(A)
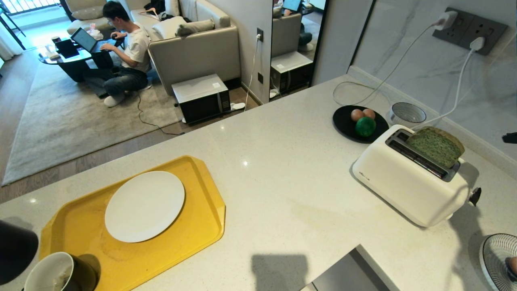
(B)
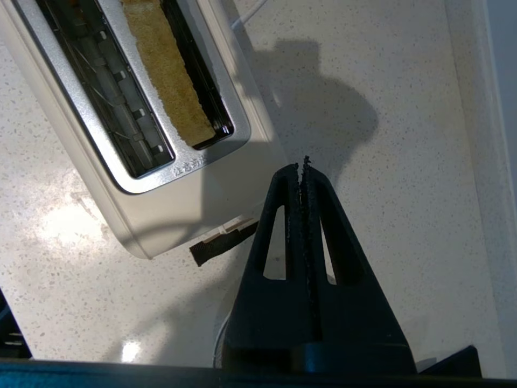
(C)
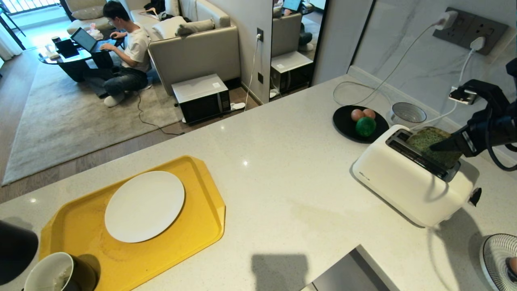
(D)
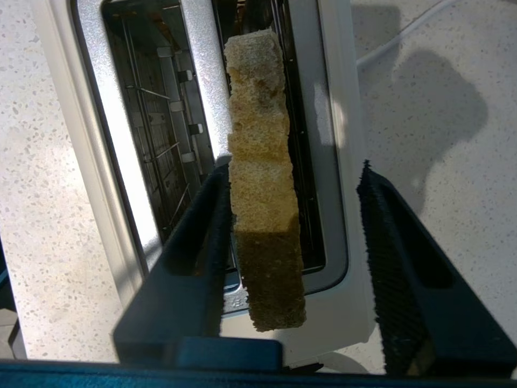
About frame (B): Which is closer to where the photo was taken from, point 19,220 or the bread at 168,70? The bread at 168,70
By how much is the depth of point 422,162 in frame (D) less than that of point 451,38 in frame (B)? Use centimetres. 12.1 cm
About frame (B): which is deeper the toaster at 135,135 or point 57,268 Point 57,268
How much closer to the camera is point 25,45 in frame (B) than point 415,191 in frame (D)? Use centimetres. 15.5 cm
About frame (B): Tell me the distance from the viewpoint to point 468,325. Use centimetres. 51.9 cm
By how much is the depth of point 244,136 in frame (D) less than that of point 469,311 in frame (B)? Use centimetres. 42.4 cm
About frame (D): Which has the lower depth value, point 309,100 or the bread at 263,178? The bread at 263,178
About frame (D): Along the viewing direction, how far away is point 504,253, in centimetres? 37.7 cm
